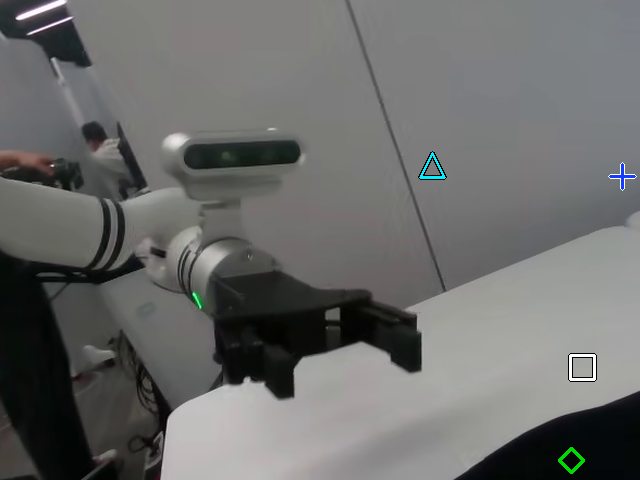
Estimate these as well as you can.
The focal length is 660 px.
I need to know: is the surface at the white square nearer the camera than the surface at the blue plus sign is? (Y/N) Y
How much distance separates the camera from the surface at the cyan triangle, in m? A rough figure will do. 0.89
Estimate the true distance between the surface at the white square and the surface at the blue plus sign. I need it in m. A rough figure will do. 0.42
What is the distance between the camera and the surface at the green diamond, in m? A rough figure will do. 0.44
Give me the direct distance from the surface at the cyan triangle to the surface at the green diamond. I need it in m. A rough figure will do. 0.52
